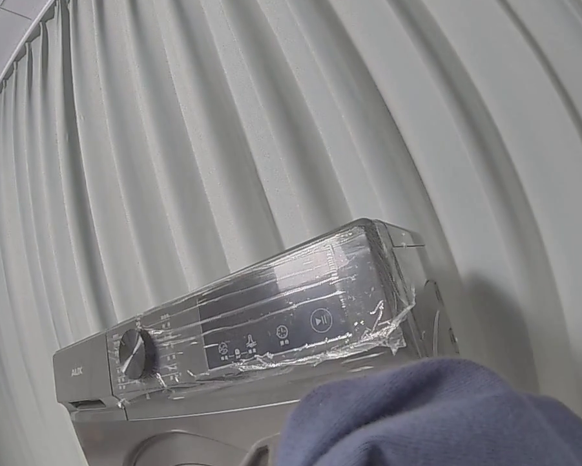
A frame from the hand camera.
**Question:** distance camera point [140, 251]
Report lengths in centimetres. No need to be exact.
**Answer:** 108 cm

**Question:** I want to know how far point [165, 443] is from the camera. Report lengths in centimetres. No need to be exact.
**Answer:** 36 cm

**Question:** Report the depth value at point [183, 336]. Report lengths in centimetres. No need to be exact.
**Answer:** 33 cm

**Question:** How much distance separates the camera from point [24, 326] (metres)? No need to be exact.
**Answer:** 1.55 m

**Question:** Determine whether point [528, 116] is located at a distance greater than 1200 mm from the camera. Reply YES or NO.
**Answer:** NO

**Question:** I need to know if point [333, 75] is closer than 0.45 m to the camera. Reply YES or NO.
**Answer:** NO

